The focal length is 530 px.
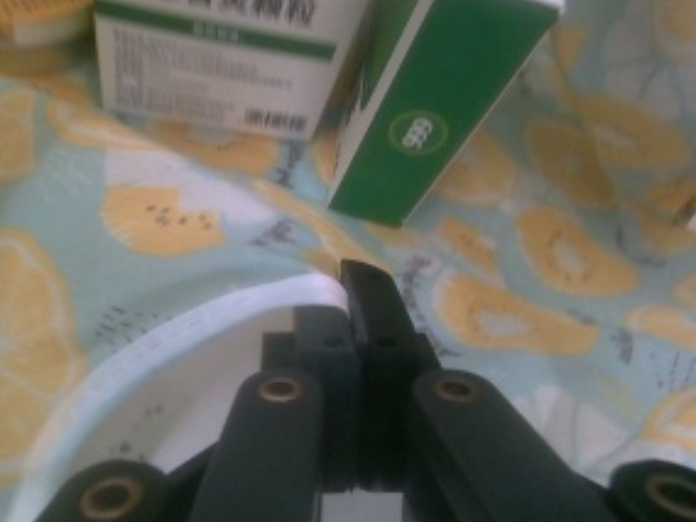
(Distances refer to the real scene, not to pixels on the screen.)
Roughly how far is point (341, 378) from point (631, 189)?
0.196 meters

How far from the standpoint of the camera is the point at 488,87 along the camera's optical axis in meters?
0.141

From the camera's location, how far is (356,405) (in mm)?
82

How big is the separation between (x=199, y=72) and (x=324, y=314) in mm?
99

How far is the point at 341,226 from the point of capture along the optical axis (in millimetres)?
184

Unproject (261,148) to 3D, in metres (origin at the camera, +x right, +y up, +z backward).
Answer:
(-0.031, 0.040, -0.188)

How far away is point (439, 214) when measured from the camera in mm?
203

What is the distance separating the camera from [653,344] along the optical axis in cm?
21.0

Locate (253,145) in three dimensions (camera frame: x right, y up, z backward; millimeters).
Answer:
(-34, 41, -187)

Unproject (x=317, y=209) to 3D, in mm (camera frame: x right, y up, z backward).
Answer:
(-11, 17, -182)

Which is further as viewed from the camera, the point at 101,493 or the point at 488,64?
the point at 488,64

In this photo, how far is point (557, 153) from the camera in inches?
9.56

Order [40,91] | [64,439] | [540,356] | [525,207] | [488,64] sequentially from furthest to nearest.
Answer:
[525,207] → [540,356] → [40,91] → [488,64] → [64,439]

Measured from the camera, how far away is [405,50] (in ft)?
0.440

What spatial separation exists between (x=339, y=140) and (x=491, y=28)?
7.7cm

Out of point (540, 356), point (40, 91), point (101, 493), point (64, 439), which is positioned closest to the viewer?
point (101, 493)

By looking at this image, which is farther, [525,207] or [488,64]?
[525,207]

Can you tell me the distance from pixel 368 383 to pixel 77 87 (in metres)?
0.152

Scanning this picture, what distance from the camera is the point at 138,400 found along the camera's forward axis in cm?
10.3

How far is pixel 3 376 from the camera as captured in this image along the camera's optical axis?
0.106m

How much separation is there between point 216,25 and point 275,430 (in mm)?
121

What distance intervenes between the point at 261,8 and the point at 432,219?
9.5cm

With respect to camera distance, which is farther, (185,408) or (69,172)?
(69,172)
